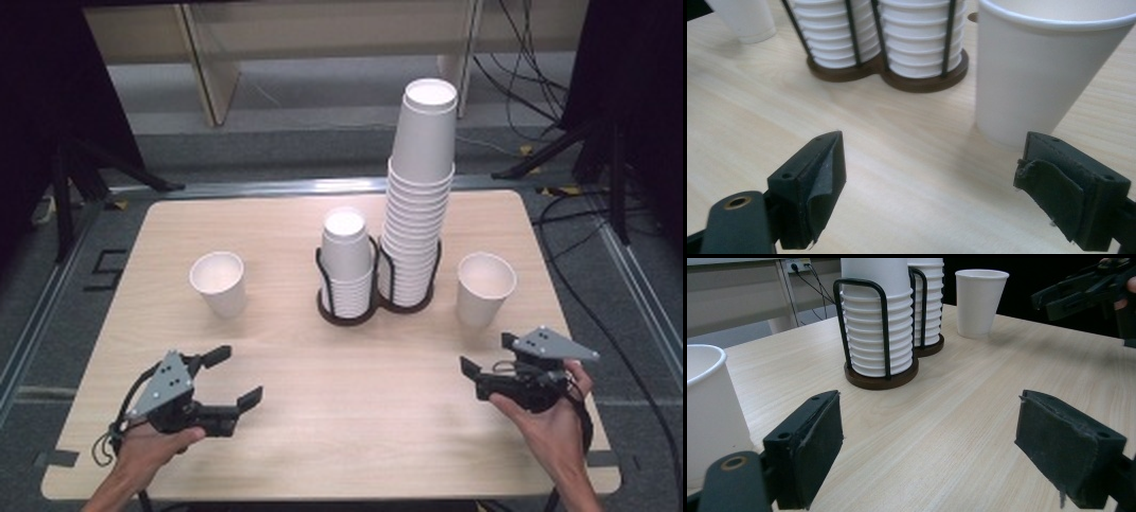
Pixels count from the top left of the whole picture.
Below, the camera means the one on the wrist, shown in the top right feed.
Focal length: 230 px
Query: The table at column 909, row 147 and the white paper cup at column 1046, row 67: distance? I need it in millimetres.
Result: 117 millimetres.
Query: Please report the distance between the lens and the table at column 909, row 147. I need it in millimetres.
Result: 199 millimetres.
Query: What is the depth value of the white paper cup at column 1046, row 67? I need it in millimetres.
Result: 124 millimetres.
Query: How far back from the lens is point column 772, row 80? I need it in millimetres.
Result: 292 millimetres.
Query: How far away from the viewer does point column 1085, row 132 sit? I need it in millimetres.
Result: 194 millimetres.
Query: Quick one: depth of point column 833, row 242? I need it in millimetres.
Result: 149 millimetres.
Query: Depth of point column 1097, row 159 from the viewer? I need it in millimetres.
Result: 175 millimetres.
